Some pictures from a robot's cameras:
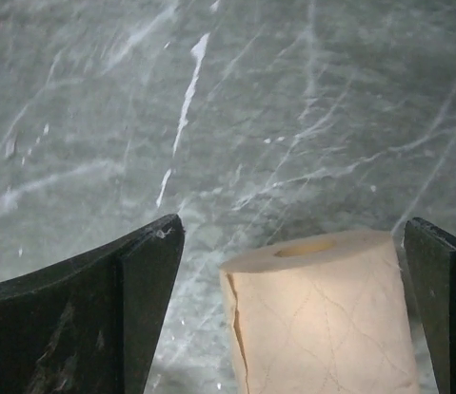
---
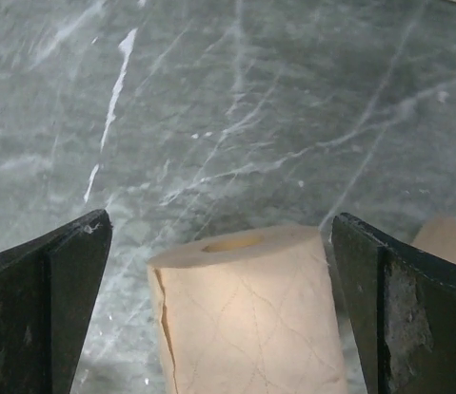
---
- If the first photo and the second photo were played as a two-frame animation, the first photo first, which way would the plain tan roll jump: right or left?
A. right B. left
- B
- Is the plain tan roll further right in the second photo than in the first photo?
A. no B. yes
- A
